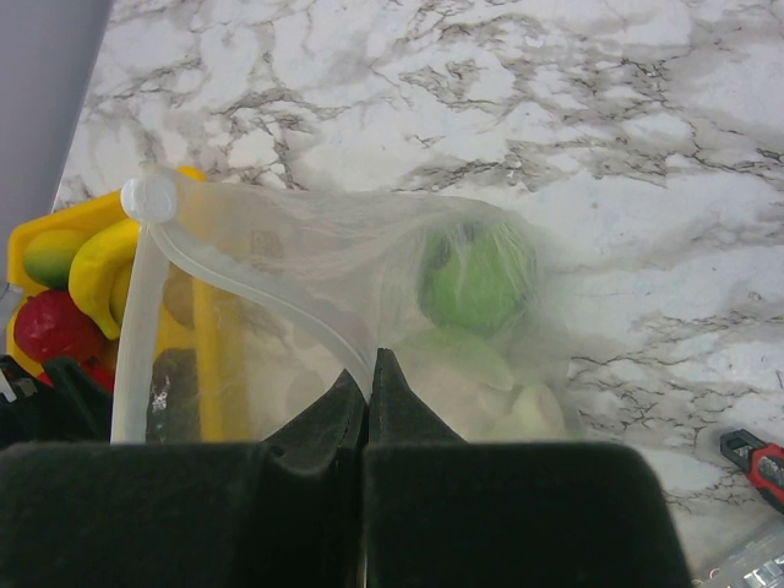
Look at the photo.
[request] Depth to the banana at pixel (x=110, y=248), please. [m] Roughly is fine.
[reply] 0.42 meters
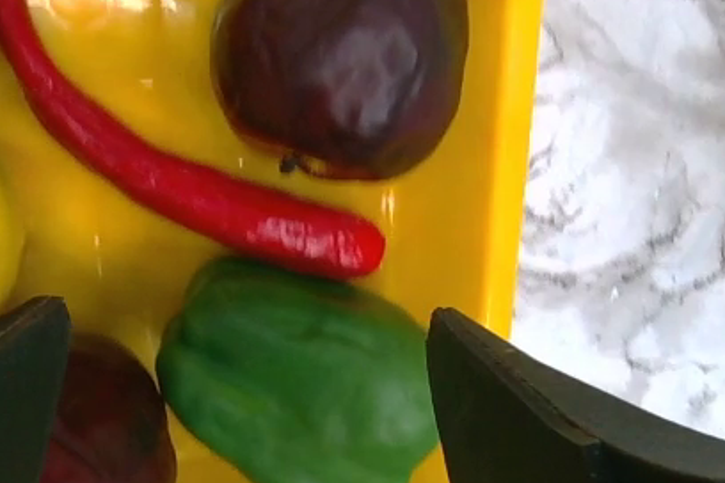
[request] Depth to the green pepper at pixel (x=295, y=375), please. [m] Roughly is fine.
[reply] 0.20 meters
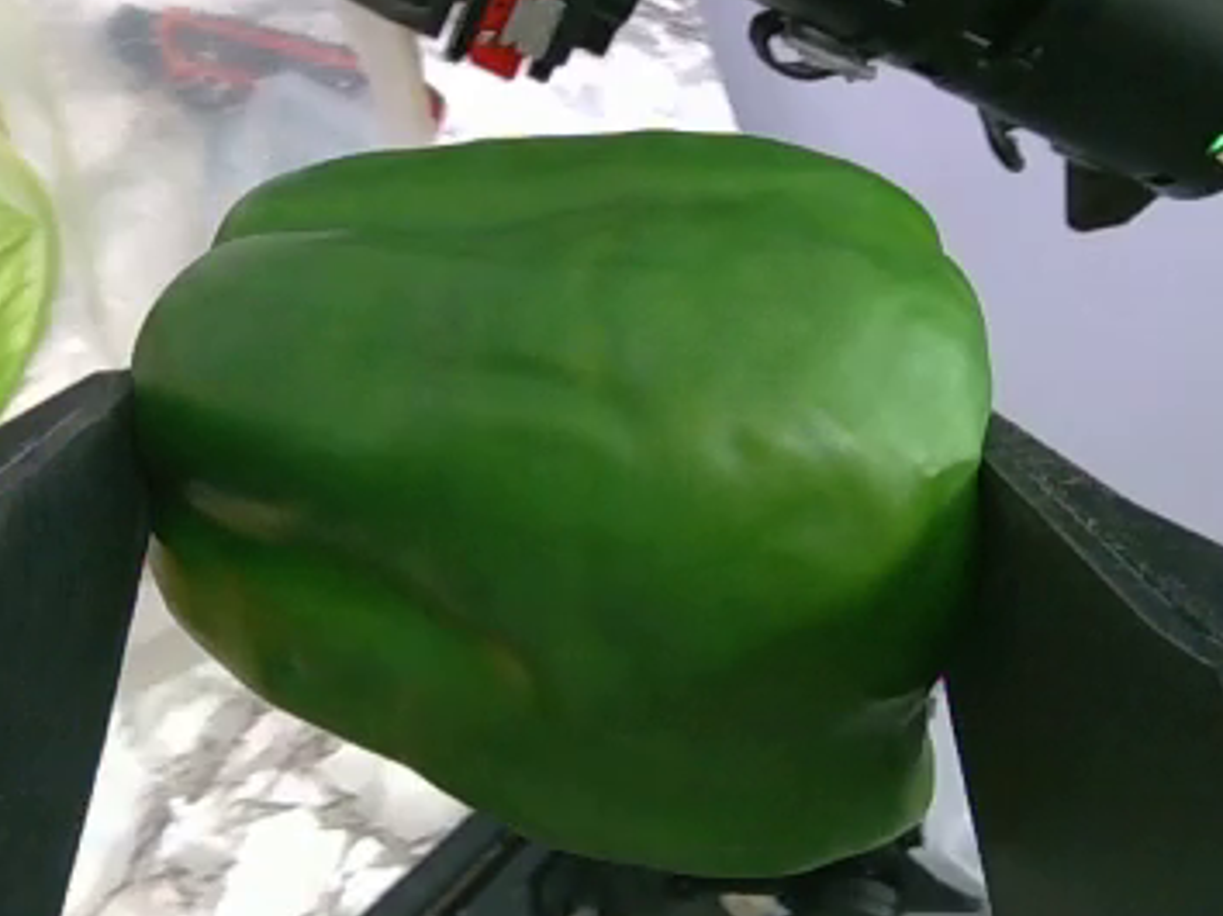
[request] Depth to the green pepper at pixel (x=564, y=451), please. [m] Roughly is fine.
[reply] 0.12 meters
